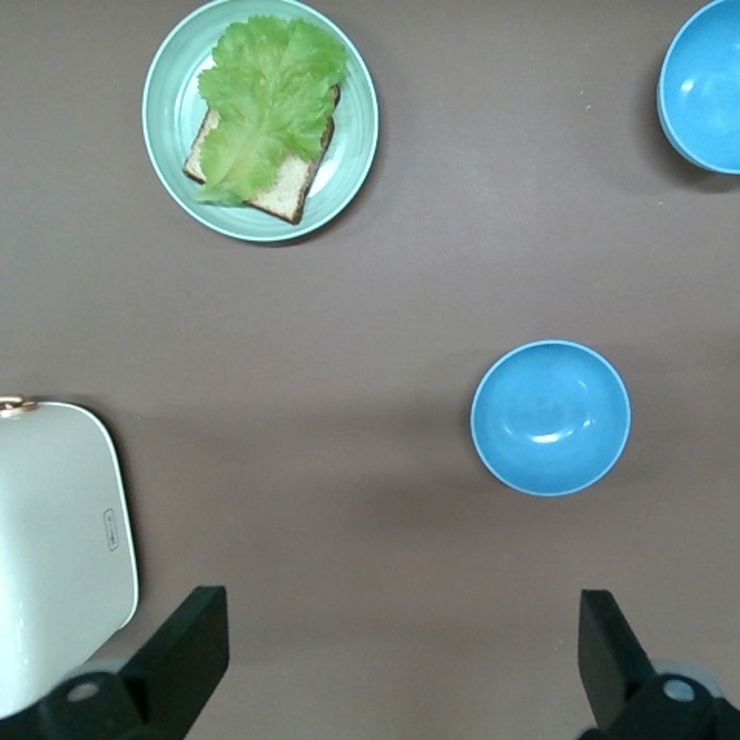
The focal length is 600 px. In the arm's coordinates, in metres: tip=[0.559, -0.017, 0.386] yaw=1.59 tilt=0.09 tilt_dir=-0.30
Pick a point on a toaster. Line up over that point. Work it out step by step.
Toaster: pixel (40, 548)
Where the gripper would land: (445, 369)
Offset right in the image: about -0.300 m
Offset up in the image: about -0.108 m
Image right, in the arm's axes = (cos(yaw), sin(yaw)) = (cos(1.59), sin(1.59)) = (-0.019, 1.000)
Image up, in the arm's axes = (-sin(yaw), cos(yaw)) = (-1.000, -0.019)
Move = offset right * image right + offset up * image up = -0.300 * (-0.019, 1.000) + (-0.108) * (-1.000, -0.019) = (0.114, -0.298) m
New position = tip + move = (0.559, -0.017) + (0.114, -0.298) = (0.673, -0.315) m
Distance to move = sqrt(0.114^2 + (-0.298)^2) = 0.319 m
Lined up already (within 0.02 m)? 0.319 >= 0.02, so no
